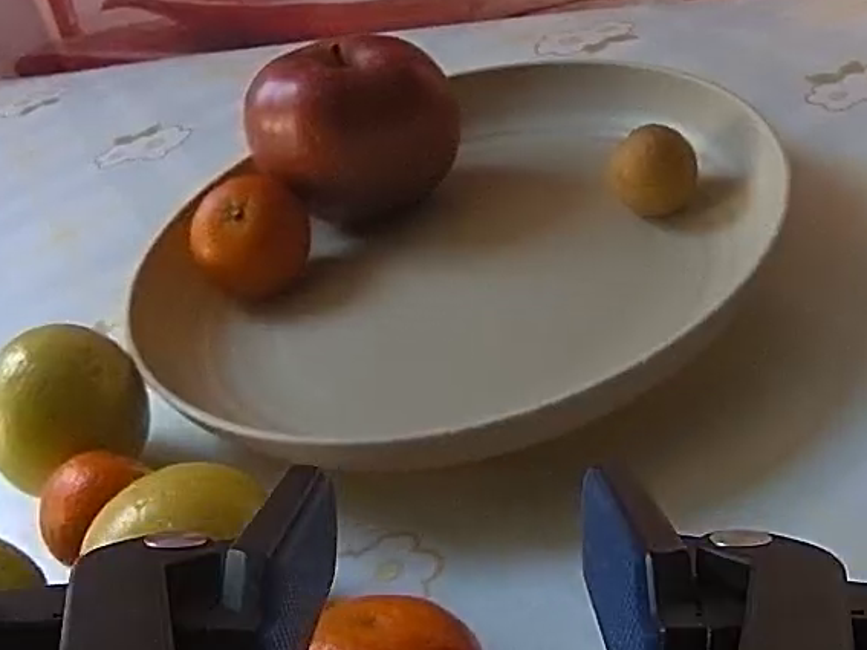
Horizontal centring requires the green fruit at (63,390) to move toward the right.
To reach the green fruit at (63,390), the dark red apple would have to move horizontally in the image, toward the left.
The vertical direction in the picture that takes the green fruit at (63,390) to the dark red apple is up.
